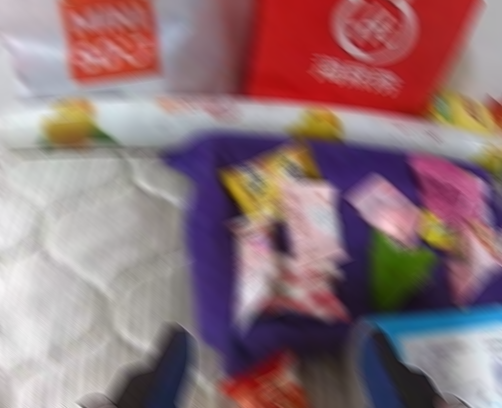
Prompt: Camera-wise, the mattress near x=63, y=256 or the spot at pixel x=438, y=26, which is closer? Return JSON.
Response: {"estimate": "mattress near x=63, y=256"}

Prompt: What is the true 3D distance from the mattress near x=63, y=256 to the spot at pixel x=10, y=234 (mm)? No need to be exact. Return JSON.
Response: {"estimate_mm": 63}

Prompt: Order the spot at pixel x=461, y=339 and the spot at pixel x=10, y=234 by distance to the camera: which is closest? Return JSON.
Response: {"estimate": "spot at pixel x=461, y=339"}

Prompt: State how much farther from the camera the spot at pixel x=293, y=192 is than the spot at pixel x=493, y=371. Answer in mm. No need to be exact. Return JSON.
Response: {"estimate_mm": 117}

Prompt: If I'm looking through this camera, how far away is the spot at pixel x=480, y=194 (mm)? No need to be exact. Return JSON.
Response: {"estimate_mm": 340}

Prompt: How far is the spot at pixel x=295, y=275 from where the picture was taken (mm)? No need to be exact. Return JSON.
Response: {"estimate_mm": 295}

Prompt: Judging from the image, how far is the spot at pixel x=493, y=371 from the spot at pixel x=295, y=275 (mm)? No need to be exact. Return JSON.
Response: {"estimate_mm": 173}

